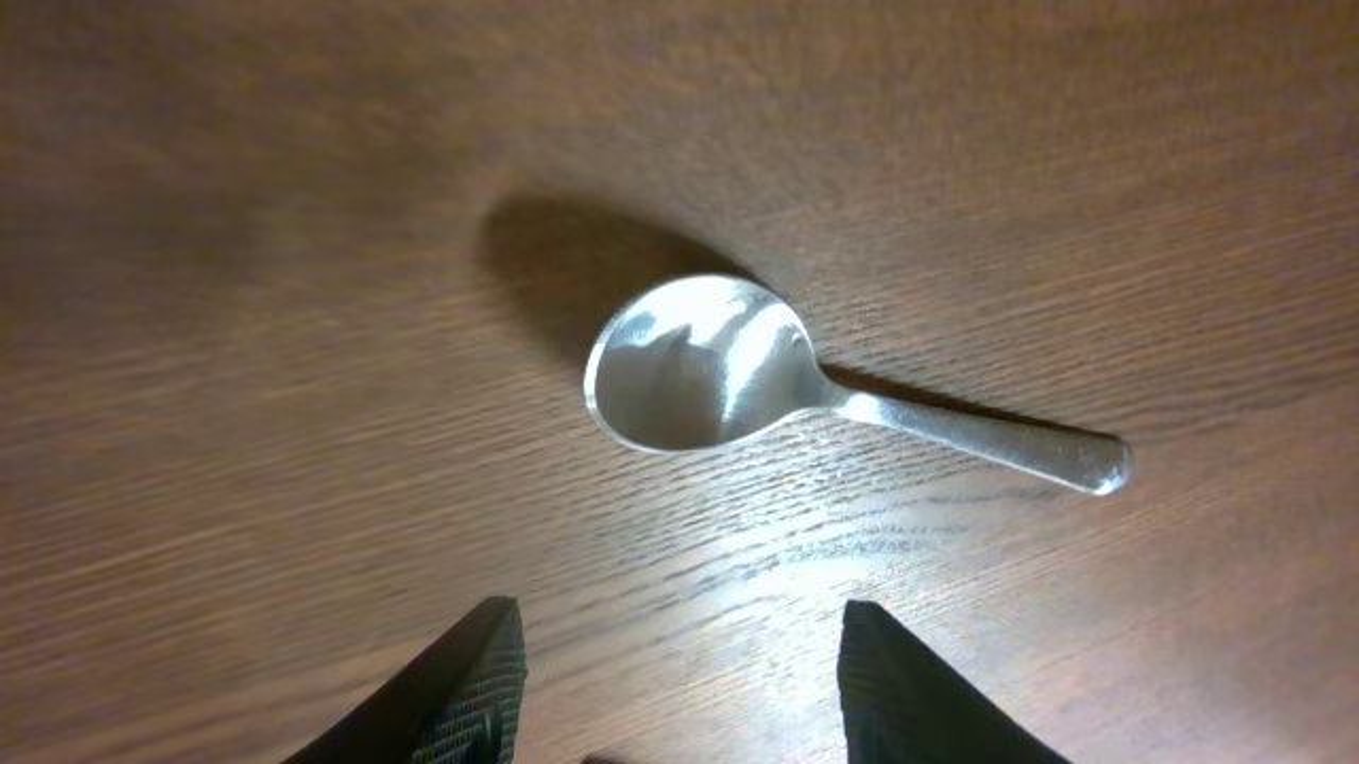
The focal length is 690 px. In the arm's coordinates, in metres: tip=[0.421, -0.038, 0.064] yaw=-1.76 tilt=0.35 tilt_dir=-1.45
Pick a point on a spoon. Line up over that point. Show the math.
Spoon: at (706, 372)
Spot straight below the gripper: (573, 438)
Gap right in the image ≈ 0.028 m
Gap up in the image ≈ 0.017 m
Image right, in the arm's axes = (cos(yaw), sin(yaw)) = (cos(-1.76), sin(-1.76)) = (-0.188, -0.982)
Image up, in the arm's axes = (-sin(yaw), cos(yaw)) = (0.982, -0.188)
Move = gap right * image right + gap up * image up = 0.028 * (-0.188, -0.982) + 0.017 * (0.982, -0.188) = (0.011, -0.031) m
Goal = tip + move = (0.421, -0.038) + (0.011, -0.031) = (0.432, -0.069) m
Distance to move = sqrt(0.011^2 + (-0.031)^2) = 0.033 m
Lined up before moving (within 0.02 m)? 0.033 >= 0.02, so no
